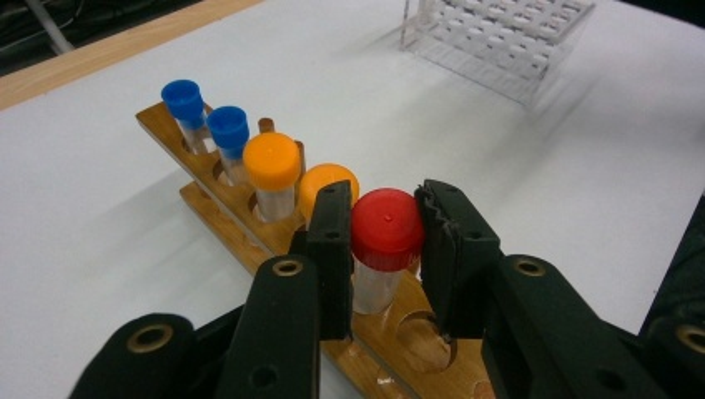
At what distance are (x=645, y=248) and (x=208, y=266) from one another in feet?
1.004

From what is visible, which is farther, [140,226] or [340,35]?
[340,35]

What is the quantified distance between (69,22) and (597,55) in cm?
195.2

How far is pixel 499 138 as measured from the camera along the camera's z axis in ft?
1.050

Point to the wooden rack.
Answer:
(251, 241)

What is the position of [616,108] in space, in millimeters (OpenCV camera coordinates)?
(255, -88, 347)

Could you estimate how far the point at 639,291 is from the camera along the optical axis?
0.773 ft

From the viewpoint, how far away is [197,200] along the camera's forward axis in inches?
10.04

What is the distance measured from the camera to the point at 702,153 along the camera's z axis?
1.021ft

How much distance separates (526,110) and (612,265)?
16.3 cm

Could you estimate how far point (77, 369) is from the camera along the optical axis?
202mm

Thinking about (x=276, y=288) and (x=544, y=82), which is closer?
(x=276, y=288)

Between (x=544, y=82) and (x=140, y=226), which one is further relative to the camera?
(x=544, y=82)

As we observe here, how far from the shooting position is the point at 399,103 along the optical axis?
13.67 inches

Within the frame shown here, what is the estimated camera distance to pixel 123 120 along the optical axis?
12.86 inches

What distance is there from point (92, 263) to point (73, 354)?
2.37 inches

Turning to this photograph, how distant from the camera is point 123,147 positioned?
1.007ft

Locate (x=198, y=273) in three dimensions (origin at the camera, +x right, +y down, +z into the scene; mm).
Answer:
(-102, 49, 238)
